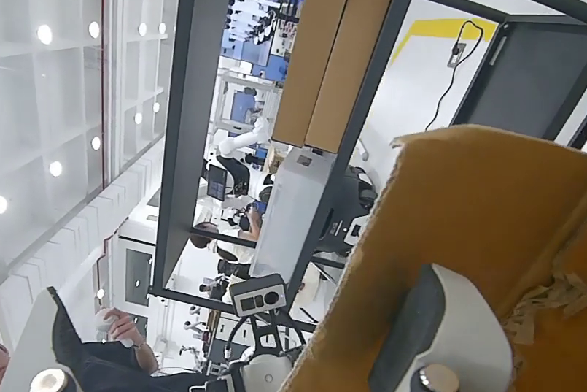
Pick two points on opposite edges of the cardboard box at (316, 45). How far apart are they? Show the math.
True size ≈ 6.0 cm
Opposite edges: (295, 41), (331, 49)
Size in the image = √((331 − 295)² + (49 − 41)²) = 37 px
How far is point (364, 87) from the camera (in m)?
0.565
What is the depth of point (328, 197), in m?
0.665
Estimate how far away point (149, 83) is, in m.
5.201
